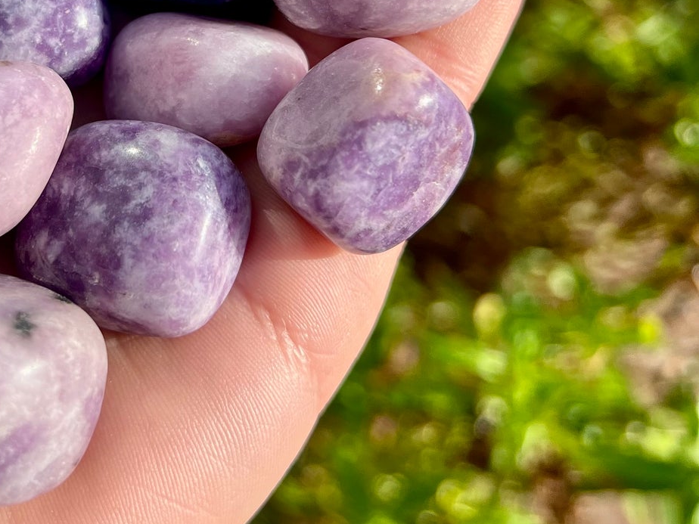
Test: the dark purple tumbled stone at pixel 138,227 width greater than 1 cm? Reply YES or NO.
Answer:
YES
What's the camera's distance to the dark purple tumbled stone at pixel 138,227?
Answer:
Its depth is about 16.4 cm.
